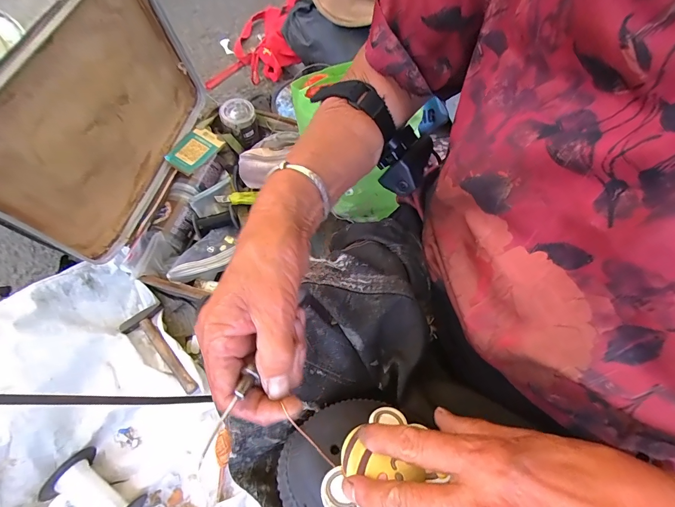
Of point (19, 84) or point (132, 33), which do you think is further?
point (132, 33)

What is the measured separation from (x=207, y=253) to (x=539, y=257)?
0.701 meters

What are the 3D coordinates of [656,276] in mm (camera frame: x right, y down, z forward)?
(143, 10, 154)

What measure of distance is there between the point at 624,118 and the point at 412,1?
0.190 m

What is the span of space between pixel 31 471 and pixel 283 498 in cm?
70.6

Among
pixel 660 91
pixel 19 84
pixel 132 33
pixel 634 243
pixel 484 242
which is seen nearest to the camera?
pixel 660 91

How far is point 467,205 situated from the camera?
9.84 inches

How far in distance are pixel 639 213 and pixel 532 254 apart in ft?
0.232

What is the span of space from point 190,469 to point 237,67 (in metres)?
1.036

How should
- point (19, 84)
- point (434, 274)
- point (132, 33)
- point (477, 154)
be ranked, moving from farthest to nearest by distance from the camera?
point (132, 33) > point (19, 84) > point (434, 274) > point (477, 154)

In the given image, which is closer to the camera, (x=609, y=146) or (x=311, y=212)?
(x=609, y=146)

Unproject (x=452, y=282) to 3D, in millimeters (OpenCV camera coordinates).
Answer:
(93, 23, 277)

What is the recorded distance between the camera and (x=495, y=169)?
209 mm

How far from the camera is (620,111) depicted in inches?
5.96

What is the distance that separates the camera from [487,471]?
16.2 cm

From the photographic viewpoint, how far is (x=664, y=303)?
0.157 meters

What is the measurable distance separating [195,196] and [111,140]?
0.197m

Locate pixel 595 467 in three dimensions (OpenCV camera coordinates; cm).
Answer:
(11.9, 9.9, 15.8)

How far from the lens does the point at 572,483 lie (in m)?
0.154

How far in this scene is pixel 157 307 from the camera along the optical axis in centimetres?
78.4

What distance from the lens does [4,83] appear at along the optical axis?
1.793 feet

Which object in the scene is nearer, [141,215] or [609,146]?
[609,146]

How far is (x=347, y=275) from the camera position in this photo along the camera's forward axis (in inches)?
13.44
